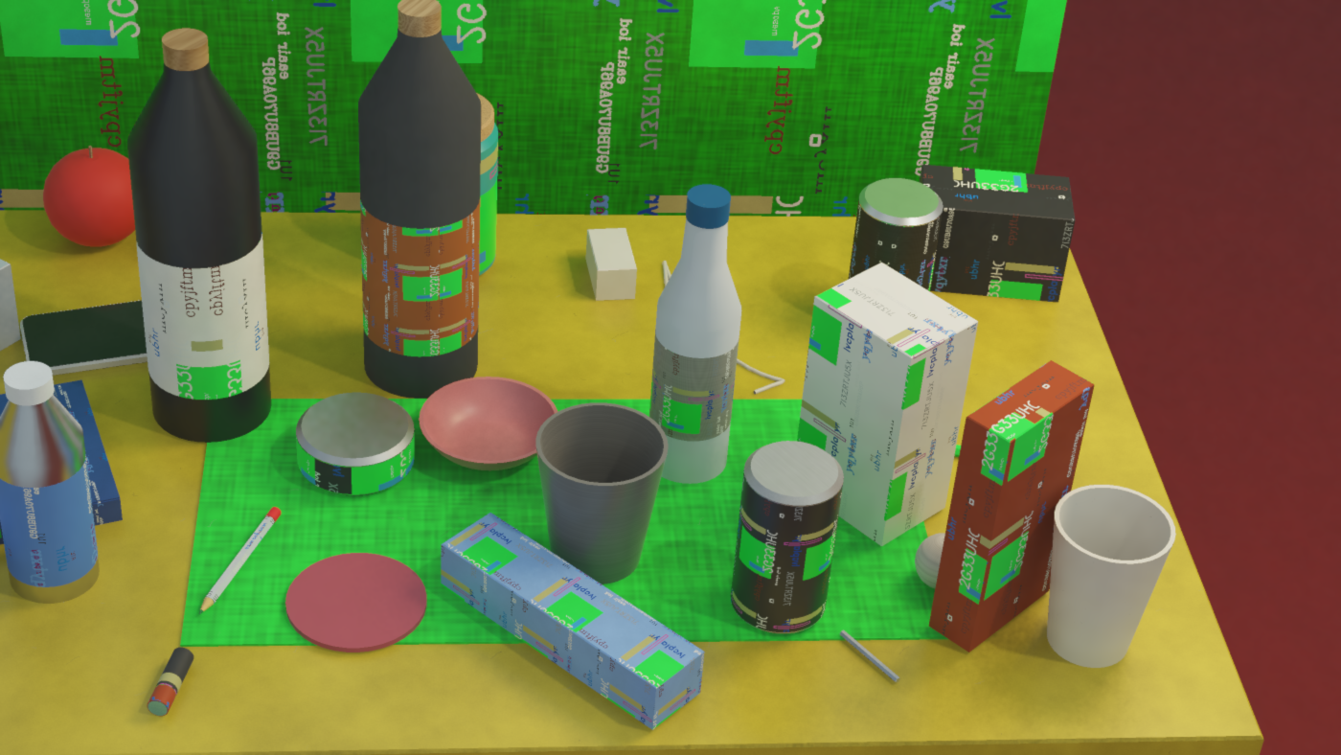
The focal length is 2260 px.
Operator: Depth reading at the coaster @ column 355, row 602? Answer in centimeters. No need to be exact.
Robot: 154
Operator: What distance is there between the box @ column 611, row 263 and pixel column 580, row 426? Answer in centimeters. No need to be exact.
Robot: 29
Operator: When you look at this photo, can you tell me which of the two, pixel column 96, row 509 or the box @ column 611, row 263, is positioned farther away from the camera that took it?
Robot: box @ column 611, row 263
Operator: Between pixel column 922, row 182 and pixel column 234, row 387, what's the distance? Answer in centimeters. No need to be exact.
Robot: 59
